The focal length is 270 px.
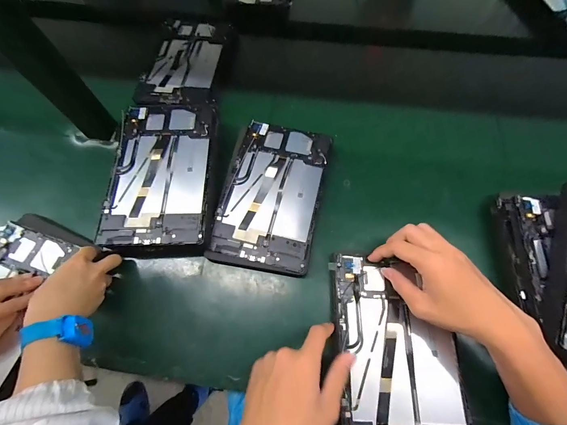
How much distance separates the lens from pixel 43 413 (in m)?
0.222

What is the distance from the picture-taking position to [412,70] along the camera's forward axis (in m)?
0.632

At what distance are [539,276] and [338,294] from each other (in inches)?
10.54

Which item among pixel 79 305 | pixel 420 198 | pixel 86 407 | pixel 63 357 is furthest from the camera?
pixel 420 198

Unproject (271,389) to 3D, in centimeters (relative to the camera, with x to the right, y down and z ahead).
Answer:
(-1.2, 18.2, 27.5)

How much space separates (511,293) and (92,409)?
0.513 metres

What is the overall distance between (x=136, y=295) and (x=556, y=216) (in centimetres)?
62.6

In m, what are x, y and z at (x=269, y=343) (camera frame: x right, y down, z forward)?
(-0.020, 0.186, 0.377)

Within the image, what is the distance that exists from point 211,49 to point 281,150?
0.964 feet

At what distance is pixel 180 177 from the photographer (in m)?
0.408

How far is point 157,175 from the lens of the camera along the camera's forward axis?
1.343 ft

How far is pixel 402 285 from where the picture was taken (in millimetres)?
343

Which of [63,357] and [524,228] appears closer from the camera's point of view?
[63,357]

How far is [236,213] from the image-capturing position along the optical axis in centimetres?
41.6

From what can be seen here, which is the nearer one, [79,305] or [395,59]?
[79,305]

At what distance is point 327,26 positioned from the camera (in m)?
0.616

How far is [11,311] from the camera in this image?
0.364 m

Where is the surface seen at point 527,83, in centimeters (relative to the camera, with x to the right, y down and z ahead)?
(50.8, -26.8, 55.8)

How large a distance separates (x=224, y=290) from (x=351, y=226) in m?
0.222

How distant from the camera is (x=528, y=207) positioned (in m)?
0.389

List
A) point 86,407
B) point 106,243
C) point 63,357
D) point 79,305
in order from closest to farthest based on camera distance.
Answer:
point 86,407 → point 63,357 → point 79,305 → point 106,243

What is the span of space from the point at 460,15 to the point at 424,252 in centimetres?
73.8

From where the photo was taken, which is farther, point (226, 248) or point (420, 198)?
point (420, 198)
